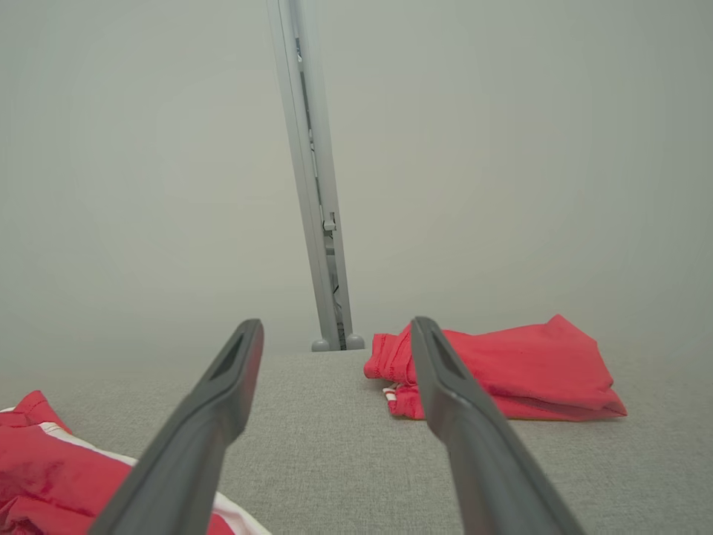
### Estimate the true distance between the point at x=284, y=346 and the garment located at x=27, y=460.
roughly 0.568 metres

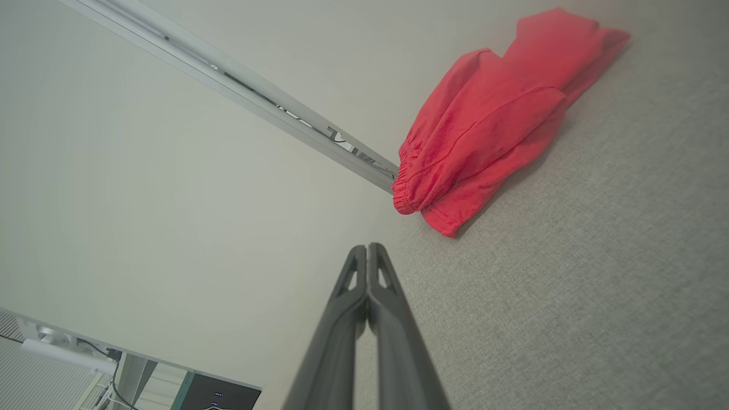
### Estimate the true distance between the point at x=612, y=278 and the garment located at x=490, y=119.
roughly 0.137 metres

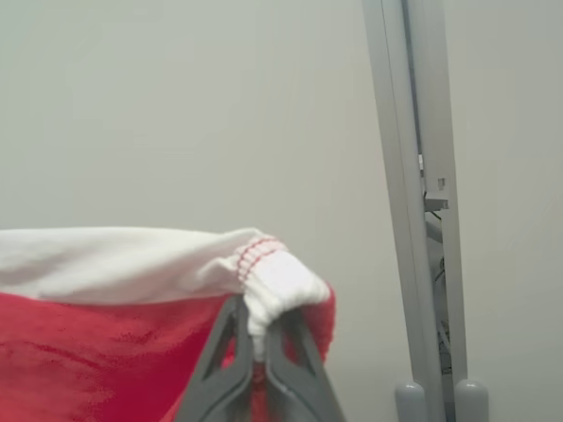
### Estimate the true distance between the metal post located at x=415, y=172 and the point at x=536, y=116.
roughly 0.122 metres

